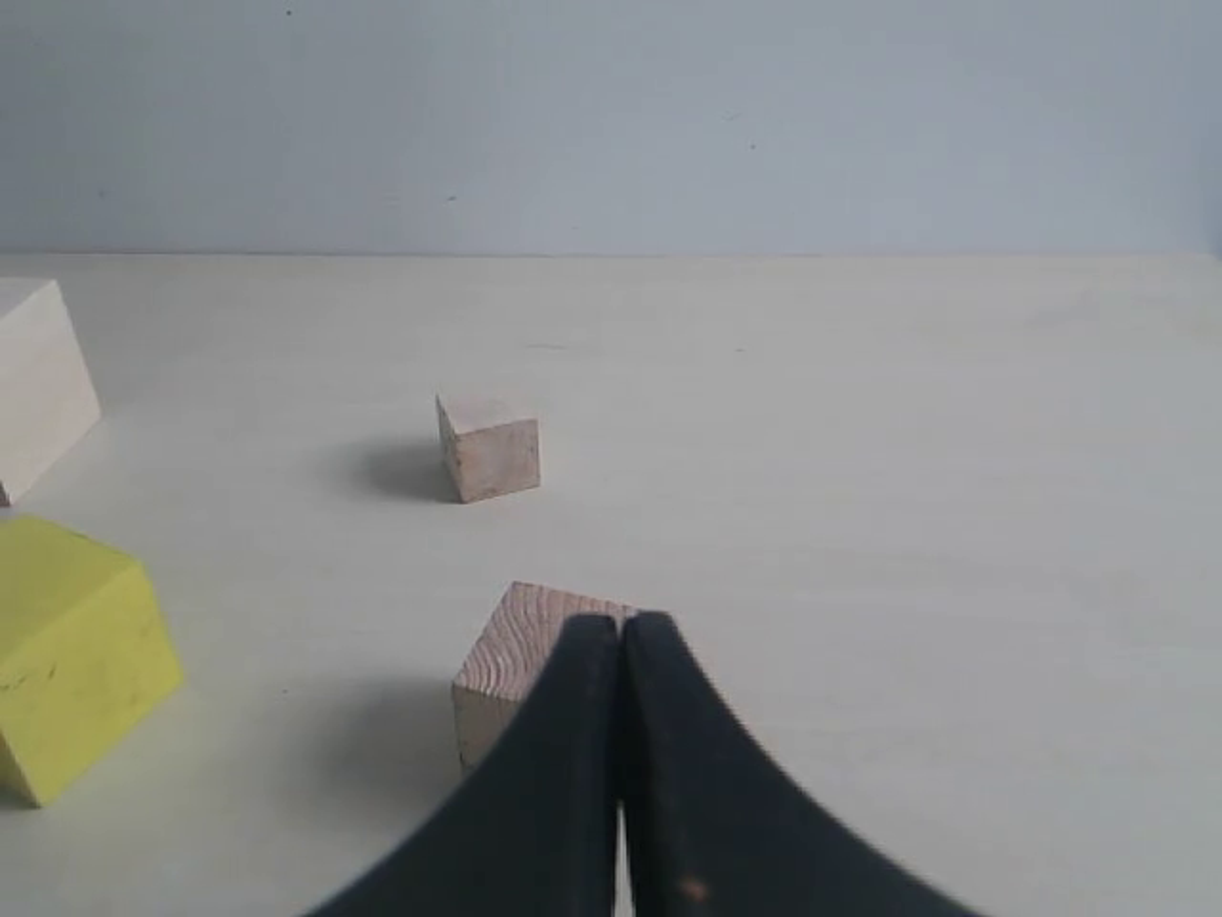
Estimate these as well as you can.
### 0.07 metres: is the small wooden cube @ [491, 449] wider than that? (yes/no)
no

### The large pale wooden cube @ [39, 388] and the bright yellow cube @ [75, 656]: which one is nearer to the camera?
the bright yellow cube

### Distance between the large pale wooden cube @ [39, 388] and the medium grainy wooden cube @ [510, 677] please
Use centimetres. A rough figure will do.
31 centimetres

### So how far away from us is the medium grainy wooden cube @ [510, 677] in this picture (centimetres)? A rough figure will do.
28 centimetres

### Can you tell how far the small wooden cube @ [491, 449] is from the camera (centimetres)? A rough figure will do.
43 centimetres

